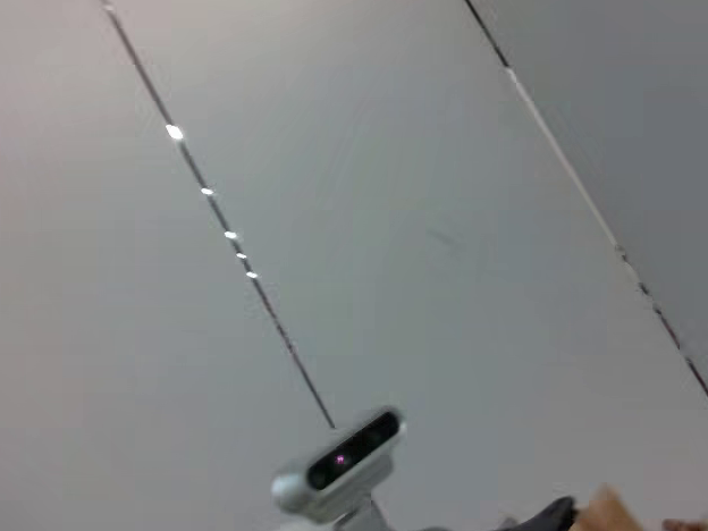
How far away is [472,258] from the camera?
83.4 cm

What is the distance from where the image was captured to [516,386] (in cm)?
81.6

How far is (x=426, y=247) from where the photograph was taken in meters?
0.833

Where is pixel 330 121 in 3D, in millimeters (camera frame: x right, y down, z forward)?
(-29, -177, 847)

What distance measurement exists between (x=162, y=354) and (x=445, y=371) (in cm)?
33.0

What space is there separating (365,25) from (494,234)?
12.08 inches

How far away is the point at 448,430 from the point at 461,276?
0.601 ft

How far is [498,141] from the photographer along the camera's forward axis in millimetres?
855

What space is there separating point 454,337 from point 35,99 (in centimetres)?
57.5

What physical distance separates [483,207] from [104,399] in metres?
0.499

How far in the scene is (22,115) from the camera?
0.827 metres

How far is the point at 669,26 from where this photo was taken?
70.6 centimetres

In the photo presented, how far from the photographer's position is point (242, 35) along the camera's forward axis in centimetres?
85.4

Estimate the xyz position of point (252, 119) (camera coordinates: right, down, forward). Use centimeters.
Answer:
(-12.4, -17.8, 84.2)

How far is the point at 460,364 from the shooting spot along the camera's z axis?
816 mm

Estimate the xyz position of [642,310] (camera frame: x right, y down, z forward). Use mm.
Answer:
(350, 54, 836)

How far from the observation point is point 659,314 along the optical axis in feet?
2.743

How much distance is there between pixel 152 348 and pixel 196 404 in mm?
82
